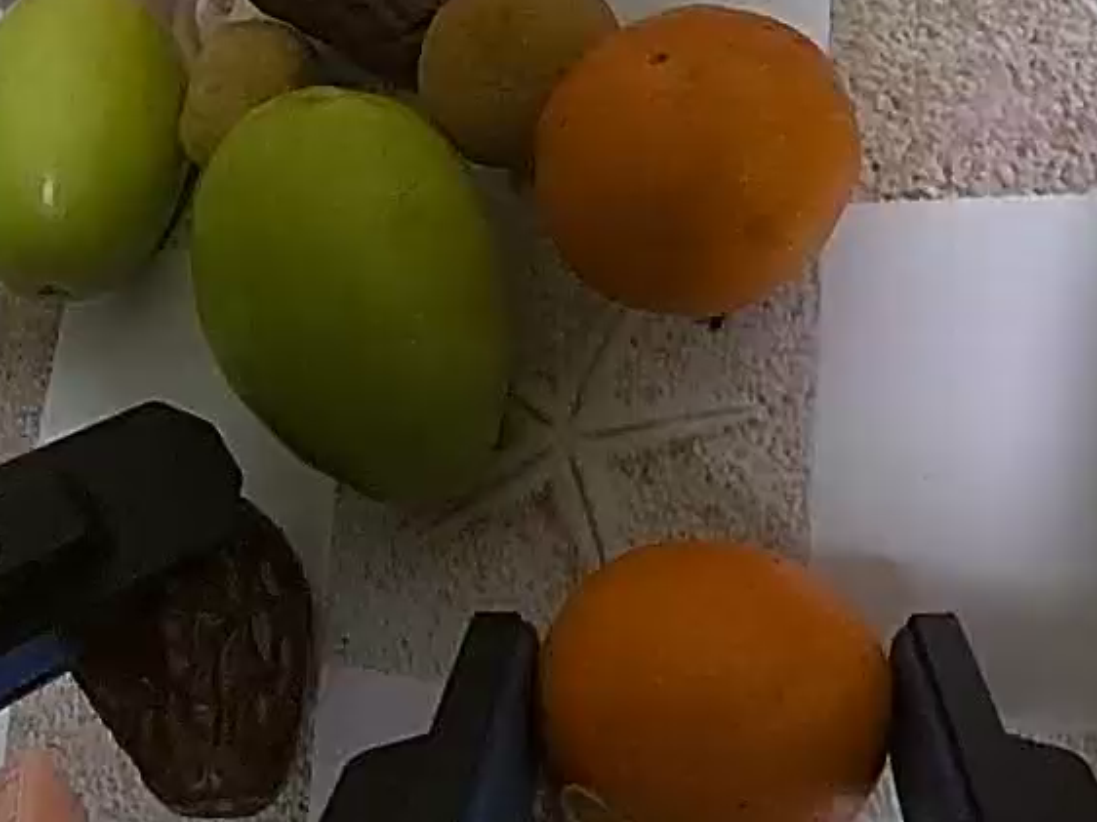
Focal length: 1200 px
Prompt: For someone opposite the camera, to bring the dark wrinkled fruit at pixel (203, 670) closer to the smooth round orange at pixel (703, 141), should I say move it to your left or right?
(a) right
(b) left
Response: b

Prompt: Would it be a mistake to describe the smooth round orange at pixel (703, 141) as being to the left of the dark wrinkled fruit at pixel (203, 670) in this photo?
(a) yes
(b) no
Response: a

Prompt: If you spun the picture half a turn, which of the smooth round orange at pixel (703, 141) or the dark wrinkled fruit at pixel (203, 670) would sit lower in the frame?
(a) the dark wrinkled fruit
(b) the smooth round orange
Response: b

